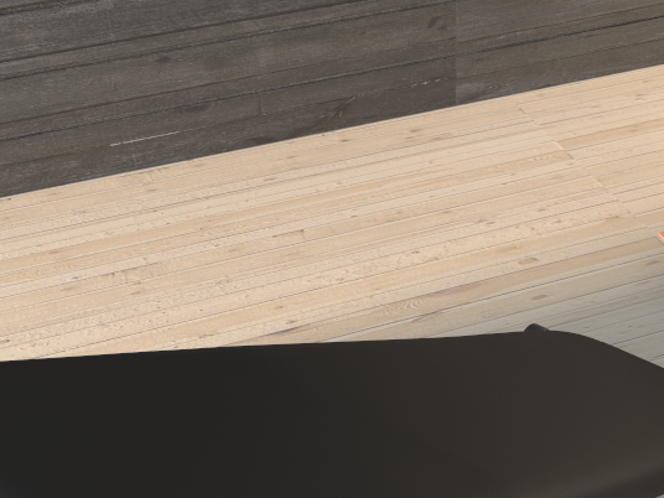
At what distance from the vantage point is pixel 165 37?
7.17 feet

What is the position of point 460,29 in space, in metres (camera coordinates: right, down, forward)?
(0.28, -0.48, 2.38)

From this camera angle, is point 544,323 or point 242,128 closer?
point 544,323

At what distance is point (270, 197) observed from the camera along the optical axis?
220cm

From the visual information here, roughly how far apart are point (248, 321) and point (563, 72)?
3.55 feet

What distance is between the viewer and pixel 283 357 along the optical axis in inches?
40.0

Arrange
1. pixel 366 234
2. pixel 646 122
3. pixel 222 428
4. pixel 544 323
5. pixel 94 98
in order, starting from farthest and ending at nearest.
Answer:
1. pixel 646 122
2. pixel 94 98
3. pixel 366 234
4. pixel 544 323
5. pixel 222 428

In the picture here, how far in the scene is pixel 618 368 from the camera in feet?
4.67

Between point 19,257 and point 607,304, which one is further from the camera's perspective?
point 19,257

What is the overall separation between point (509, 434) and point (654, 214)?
118 centimetres

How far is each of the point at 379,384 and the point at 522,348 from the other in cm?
40

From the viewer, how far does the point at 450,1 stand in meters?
2.34

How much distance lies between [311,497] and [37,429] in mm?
181

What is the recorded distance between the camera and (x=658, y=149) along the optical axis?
227 cm

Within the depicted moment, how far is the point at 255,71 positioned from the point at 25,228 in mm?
559

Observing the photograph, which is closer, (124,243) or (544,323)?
(544,323)

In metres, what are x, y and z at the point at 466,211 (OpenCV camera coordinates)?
(0.26, -0.07, 2.11)

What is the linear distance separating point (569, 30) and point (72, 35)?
109cm

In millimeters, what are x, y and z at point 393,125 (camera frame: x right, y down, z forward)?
(136, -272, 2419)

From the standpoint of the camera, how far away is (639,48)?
2555 mm

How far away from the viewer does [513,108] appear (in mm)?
2456

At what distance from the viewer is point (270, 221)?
212cm

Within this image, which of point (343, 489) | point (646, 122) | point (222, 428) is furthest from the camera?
point (646, 122)
